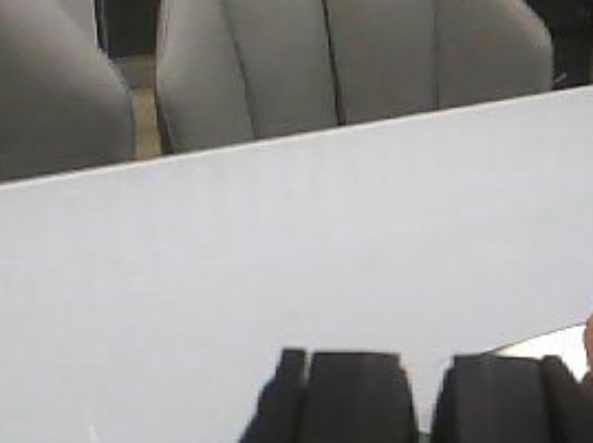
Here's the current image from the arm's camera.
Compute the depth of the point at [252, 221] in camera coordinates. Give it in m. The camera is 0.824 meters from the point at [252, 221].
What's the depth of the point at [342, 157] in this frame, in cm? About 93.6 centimeters from the camera.
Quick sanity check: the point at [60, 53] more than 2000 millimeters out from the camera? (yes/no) No
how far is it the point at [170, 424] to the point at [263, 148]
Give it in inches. Around 15.7 inches, point to point.
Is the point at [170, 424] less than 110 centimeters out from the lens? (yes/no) Yes
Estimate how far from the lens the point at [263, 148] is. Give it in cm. About 95.7 centimeters.
